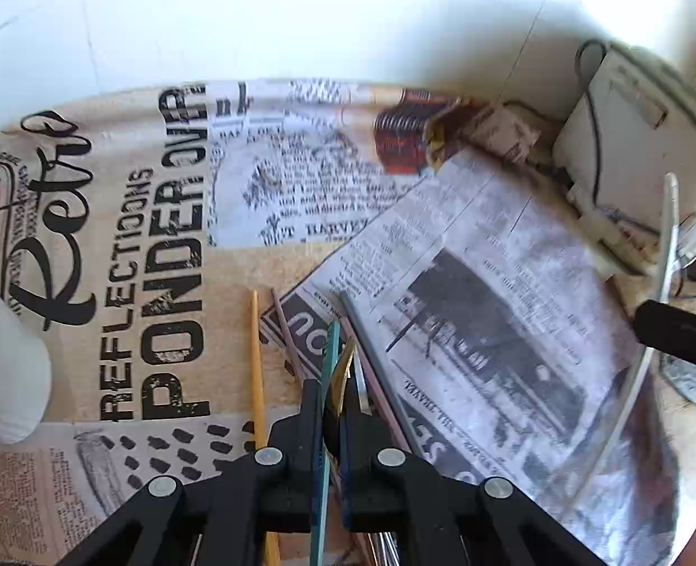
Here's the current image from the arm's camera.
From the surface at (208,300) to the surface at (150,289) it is 1.7 inches.
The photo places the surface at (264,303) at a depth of 8.1 inches.
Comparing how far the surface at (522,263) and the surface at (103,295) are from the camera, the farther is the surface at (522,263).
